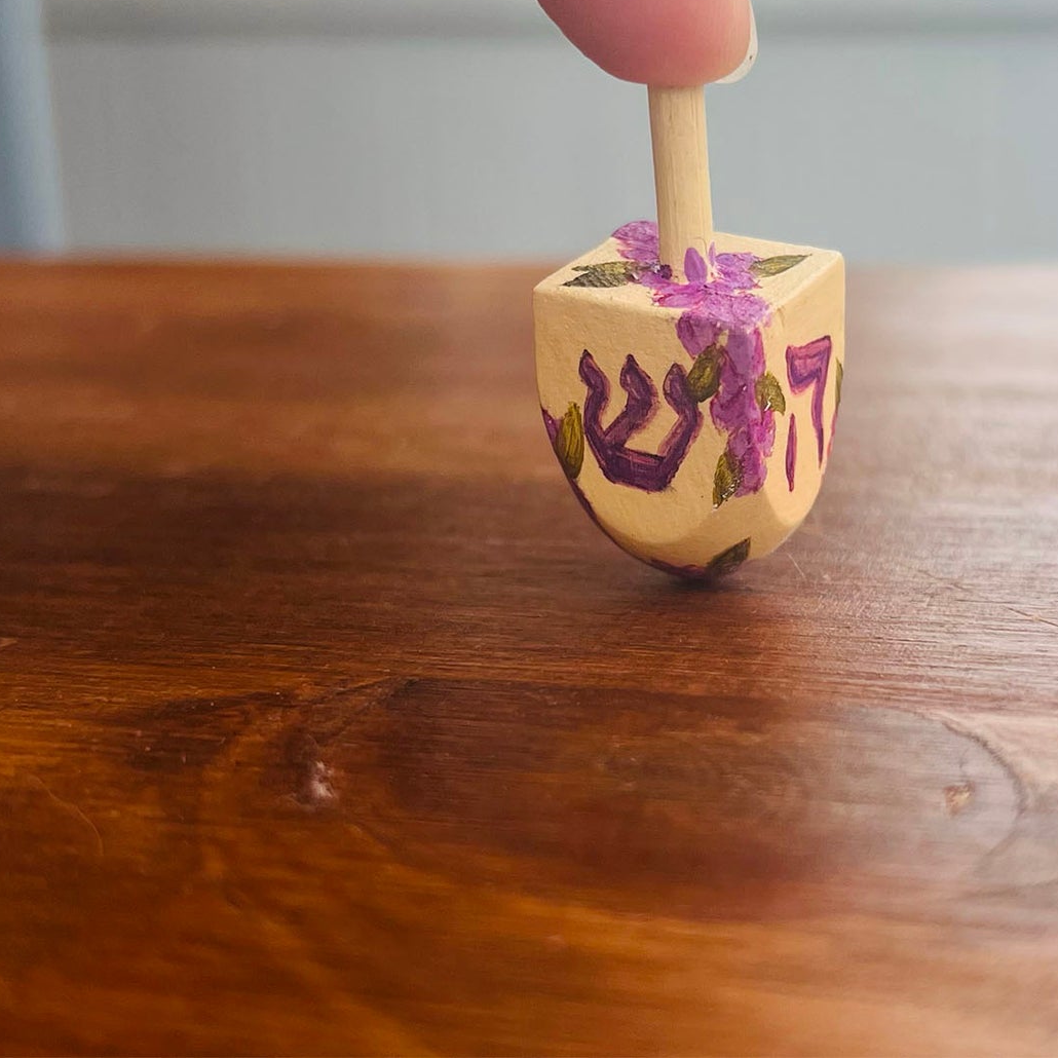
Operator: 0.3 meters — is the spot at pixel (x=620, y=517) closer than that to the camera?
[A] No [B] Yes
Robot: B
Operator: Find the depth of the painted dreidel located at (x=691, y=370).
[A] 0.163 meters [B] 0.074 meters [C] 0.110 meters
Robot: A
